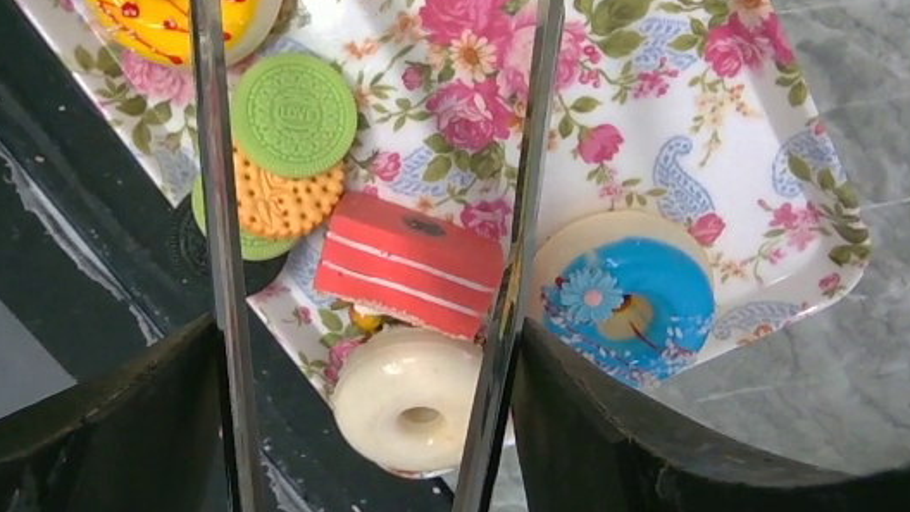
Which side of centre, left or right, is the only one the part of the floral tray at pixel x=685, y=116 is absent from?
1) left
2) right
1) left
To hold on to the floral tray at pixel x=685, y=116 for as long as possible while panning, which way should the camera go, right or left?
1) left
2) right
2) right
